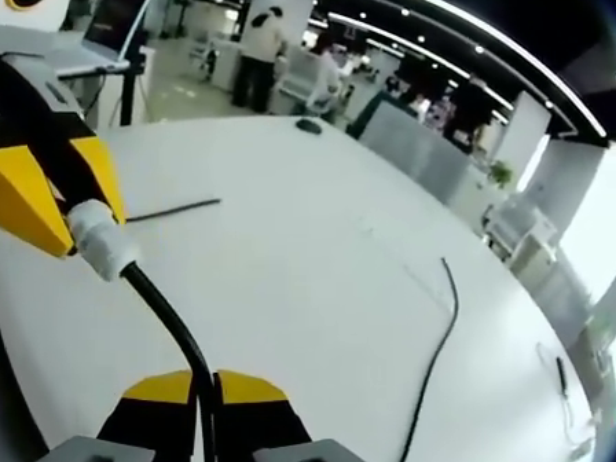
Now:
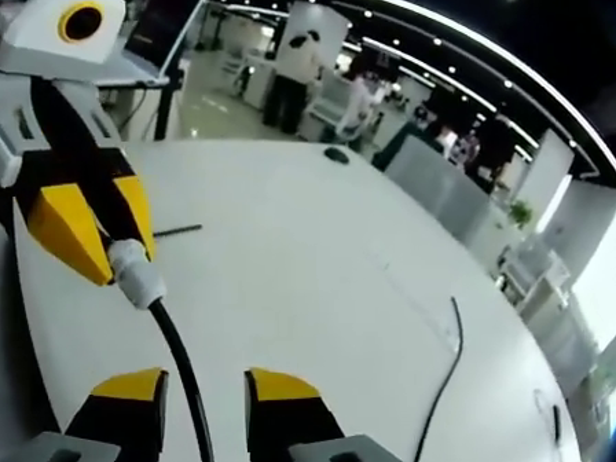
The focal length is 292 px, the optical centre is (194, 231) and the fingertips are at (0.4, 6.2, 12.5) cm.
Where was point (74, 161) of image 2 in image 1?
[25, 126]
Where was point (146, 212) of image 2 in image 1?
[110, 173]
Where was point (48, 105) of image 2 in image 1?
out of view
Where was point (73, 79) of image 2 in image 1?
[25, 52]
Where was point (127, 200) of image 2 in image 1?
[86, 160]
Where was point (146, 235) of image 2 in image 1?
[112, 197]
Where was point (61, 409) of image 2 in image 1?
[44, 416]
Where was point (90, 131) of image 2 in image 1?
[42, 97]
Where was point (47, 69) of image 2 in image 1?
out of view
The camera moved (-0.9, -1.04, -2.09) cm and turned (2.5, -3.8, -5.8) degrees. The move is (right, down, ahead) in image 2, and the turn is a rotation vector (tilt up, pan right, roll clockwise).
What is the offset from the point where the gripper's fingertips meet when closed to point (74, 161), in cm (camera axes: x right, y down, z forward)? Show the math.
Same point in image 1: (25, 126)
Lens distortion: too large to triangulate
Depth by eye ≈ 14.7 cm
Right of the camera ≈ -6.6 cm
Down from the camera ≈ -3.8 cm
Offset = (right, down, depth) - fingertips = (-6.6, -3.8, 14.7) - (0.4, 6.2, 12.5) = (-7.0, -10.0, 2.2) cm
Between the fingers? no
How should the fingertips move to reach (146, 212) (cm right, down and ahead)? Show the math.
Same point in image 1: (110, 173)
Lens distortion: too large to triangulate
Depth by eye ≈ 15.1 cm
Right of the camera = (x - centre x) · depth / focal length = (146 - 194) · 15.1 / 292 = -2.5 cm
Down from the camera = (y - centre y) · depth / focal length = (212 - 231) · 15.1 / 292 = -1.0 cm
Offset = (right, down, depth) - fingertips = (-2.5, -1.0, 15.1) - (0.4, 6.2, 12.5) = (-2.9, -7.2, 2.6) cm
Between the fingers? no
